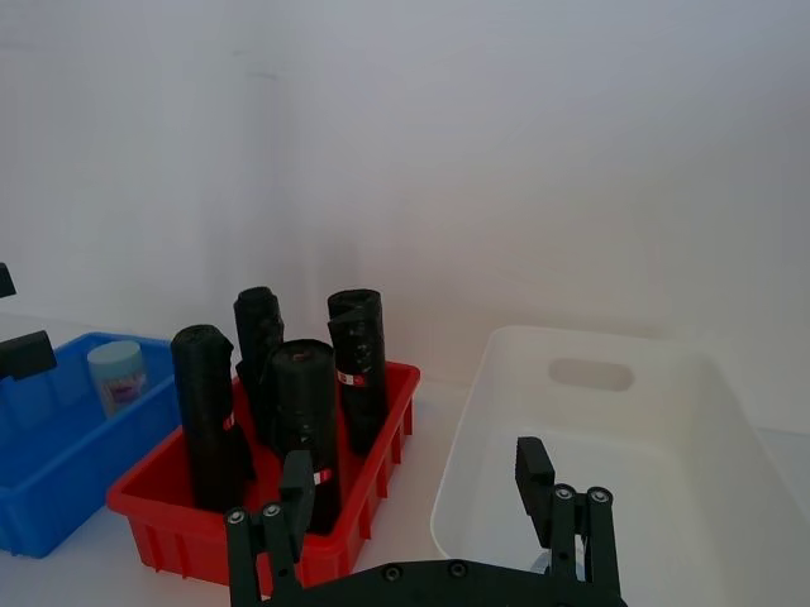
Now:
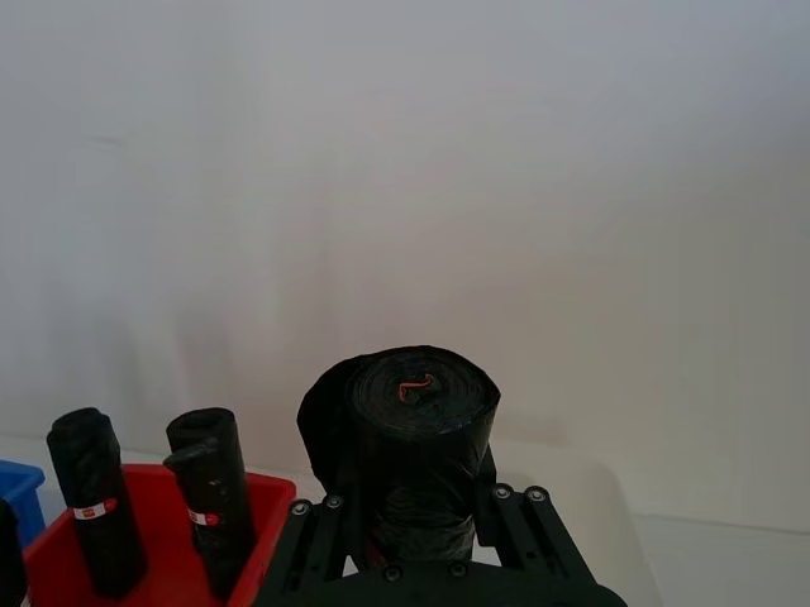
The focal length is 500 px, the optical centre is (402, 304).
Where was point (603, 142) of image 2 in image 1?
[714, 62]
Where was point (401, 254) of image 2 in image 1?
[517, 174]
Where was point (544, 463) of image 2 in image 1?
[643, 358]
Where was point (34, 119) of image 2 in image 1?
[212, 62]
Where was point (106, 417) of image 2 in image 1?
[275, 296]
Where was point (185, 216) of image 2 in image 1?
[329, 143]
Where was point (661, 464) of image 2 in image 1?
[754, 377]
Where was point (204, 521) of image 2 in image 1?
[352, 382]
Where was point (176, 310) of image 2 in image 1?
[314, 227]
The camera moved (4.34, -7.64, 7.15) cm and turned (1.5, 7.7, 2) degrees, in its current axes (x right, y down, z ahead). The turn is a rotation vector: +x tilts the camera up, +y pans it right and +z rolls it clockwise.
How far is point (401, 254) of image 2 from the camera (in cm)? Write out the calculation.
Match in image 1: (517, 174)
Lens distortion: small
Corrected for the turn = (517, 174) rotated by (-1.5, -7.7, -2) degrees = (443, 188)
Parallax in y = 188 - 254 = -66 px
Pixels from centre = 188 - 304 = -116 px
Depth = (focal length × move down - pixels from centre × move ahead) / parallax = (500 × (-7.64) - (-116) × 7.15) / (-66) = (-3820 - (-829.4)) / (-66) = -2990.6 / (-66) = 45.3 cm
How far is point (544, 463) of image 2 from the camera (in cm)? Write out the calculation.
Match in image 1: (643, 358)
Lens distortion: small
Corrected for the turn = (643, 358) rotated by (-1.5, -7.7, -2) degrees = (567, 361)
Parallax in y = 361 - 463 = -102 px
Pixels from centre = 361 - 304 = 57 px
Depth = (focal length × move down - pixels from centre × move ahead) / parallax = (500 × (-7.64) - 57 × 7.15) / (-102) = (-3820 - 407.55) / (-102) = -4227.55 / (-102) = 41.4 cm
